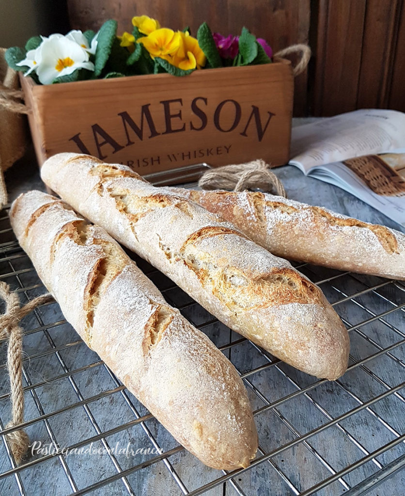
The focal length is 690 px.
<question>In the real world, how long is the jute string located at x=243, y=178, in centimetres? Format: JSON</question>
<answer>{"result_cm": 8.0}</answer>
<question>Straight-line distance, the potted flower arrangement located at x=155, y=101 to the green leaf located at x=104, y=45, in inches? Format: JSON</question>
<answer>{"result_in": 3.0}</answer>
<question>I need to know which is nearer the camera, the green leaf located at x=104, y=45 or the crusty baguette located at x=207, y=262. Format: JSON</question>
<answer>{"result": "crusty baguette"}</answer>
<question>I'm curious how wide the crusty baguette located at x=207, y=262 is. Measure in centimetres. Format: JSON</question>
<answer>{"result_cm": 6.2}</answer>
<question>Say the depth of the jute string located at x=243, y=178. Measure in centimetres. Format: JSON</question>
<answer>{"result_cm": 68.0}</answer>
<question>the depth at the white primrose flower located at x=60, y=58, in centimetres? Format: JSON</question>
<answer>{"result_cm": 69.8}</answer>
